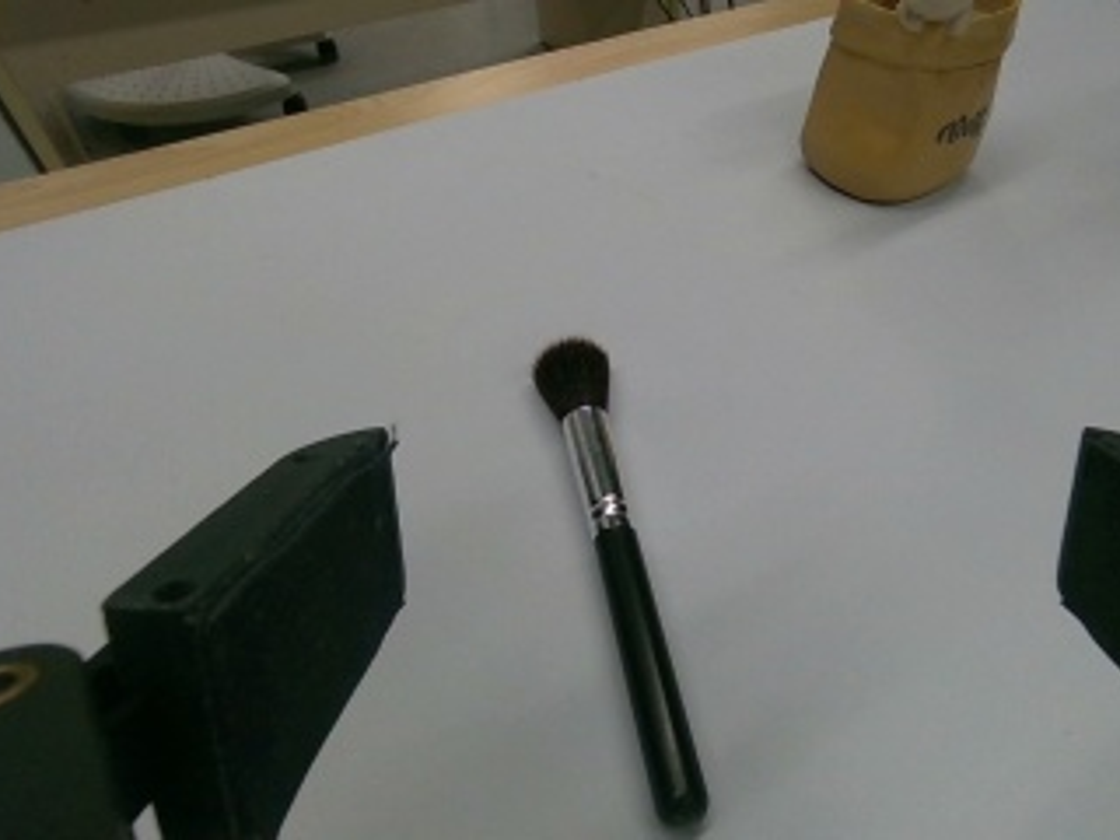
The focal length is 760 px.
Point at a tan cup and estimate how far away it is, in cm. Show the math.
Pixel: (904, 82)
Endpoints: (824, 67), (989, 114)
Size in pixels = sqrt((989 - 824)^2 + (114 - 67)^2) = 172 px
Physical size ≈ 7.4 cm
Depth = focal length * physical size / size in pixels = 760 * 7.4 / 172 = 32.7 cm
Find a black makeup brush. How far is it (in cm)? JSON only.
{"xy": [572, 372], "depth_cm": 24.3}
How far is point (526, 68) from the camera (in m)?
0.493
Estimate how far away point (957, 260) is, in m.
0.313
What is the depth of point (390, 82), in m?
1.851
